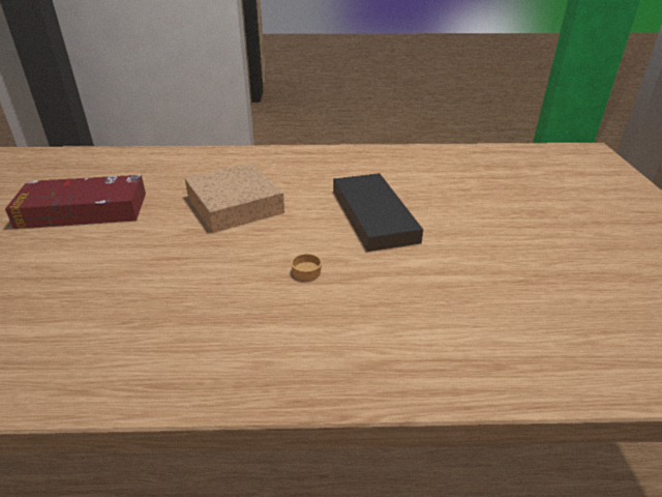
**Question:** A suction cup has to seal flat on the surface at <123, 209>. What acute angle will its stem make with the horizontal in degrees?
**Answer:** roughly 0°

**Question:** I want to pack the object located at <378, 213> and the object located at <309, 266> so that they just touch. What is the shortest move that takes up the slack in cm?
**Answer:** roughly 5.9 centimetres

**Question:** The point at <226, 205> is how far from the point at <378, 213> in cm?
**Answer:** roughly 17.6 centimetres

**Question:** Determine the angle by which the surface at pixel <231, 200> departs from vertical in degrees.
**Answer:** roughly 89°

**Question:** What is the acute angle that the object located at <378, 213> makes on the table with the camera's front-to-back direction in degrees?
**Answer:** roughly 15°

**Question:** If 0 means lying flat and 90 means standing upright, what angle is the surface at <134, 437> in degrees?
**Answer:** roughly 90°

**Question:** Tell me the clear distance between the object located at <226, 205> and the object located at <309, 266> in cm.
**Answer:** roughly 10.4 centimetres

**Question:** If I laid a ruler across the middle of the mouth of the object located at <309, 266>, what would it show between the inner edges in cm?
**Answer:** roughly 2.9 centimetres

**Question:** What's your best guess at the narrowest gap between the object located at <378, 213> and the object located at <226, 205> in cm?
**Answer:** roughly 7.2 centimetres

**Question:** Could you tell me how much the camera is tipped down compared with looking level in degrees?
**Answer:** roughly 35°

